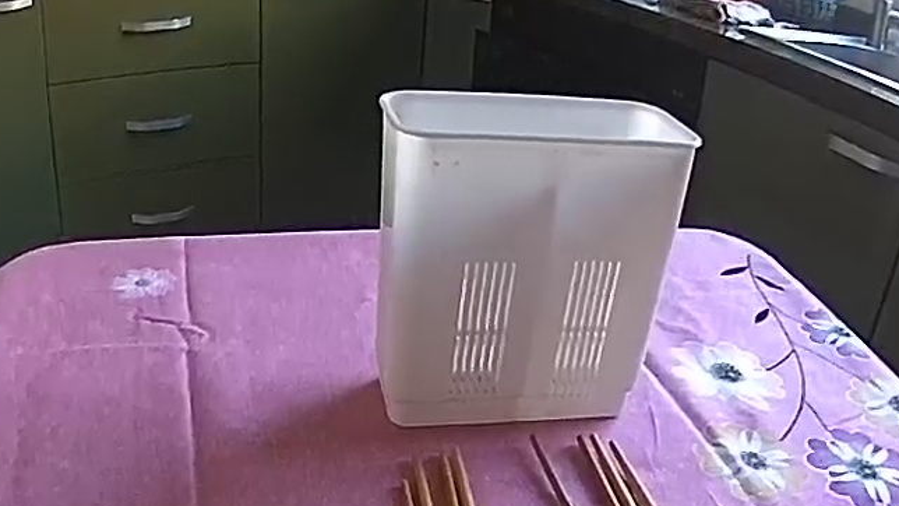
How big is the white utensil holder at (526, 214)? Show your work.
Physical size ≈ 16.3 cm
Opposite edges: (534, 419), (540, 97)
Size in the image = sqrt((540 - 534)^2 + (419 - 97)^2) = 322 px
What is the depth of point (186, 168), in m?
1.88
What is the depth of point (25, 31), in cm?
157.7
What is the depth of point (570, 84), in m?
1.45
